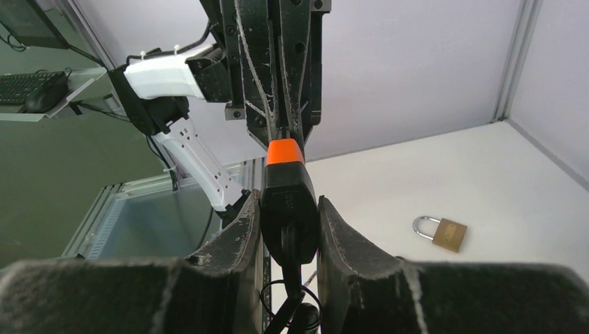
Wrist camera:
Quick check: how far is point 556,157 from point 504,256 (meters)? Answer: 0.339 meters.
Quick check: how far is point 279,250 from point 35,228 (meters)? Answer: 1.999 meters.
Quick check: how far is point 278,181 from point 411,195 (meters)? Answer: 0.675 meters.
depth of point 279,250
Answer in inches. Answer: 5.0 inches.
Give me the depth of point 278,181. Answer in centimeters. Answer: 11.7 centimeters.
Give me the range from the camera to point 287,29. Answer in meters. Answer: 0.193 meters.
